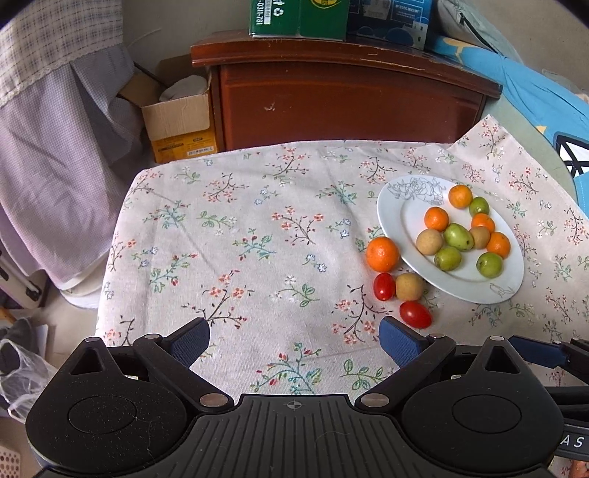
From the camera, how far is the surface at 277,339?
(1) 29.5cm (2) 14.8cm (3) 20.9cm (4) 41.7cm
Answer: 3
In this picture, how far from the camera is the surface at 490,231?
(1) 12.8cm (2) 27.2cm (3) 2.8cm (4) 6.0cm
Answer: 2
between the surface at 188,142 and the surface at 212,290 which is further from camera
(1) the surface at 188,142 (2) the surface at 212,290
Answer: 1
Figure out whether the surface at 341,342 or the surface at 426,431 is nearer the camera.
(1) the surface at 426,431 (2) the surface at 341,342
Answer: 1
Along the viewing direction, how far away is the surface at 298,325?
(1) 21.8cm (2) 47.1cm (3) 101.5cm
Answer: 1
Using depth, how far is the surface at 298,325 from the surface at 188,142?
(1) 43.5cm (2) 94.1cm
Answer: 1
